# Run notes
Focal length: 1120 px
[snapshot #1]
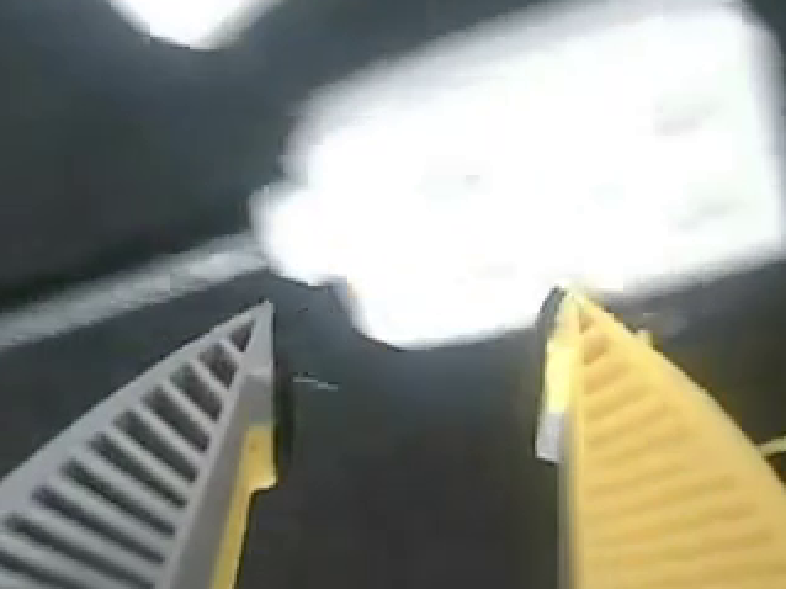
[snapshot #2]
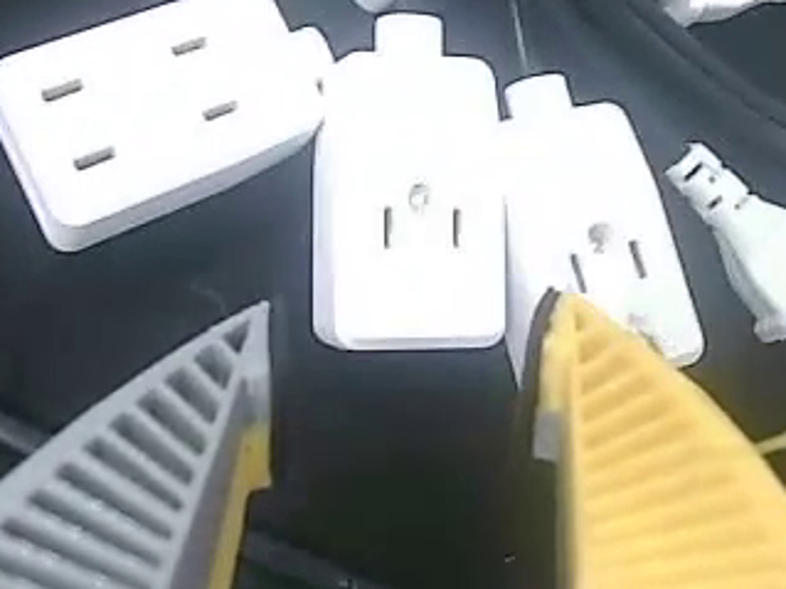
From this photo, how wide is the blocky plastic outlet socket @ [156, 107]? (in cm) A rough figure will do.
I'd say 3 cm.

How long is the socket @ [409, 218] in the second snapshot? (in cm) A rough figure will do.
It's about 6 cm long.

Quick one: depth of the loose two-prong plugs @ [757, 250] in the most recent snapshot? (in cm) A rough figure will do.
Roughly 21 cm from the viewpoint.

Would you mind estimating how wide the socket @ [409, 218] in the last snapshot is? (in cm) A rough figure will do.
3 cm

